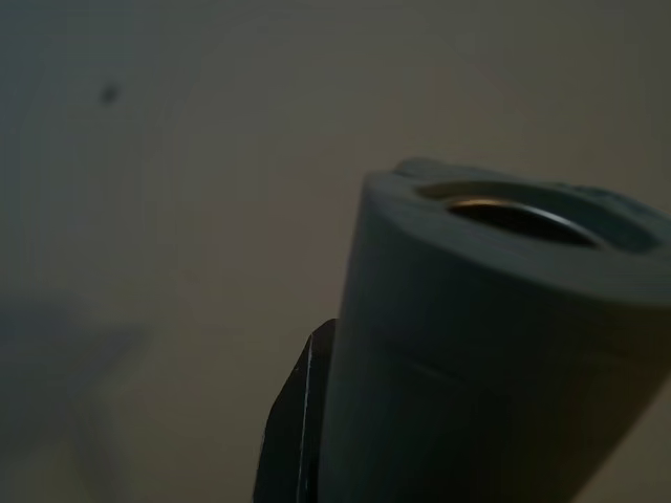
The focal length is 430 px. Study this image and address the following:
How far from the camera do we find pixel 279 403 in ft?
0.238

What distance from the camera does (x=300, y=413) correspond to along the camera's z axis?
0.220ft

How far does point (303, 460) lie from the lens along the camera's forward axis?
2.52 inches

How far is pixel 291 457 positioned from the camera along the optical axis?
0.211ft

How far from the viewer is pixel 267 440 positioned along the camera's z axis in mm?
68

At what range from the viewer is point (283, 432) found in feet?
0.220

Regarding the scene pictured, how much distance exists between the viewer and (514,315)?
11.5 cm

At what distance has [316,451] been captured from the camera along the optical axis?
0.065 metres
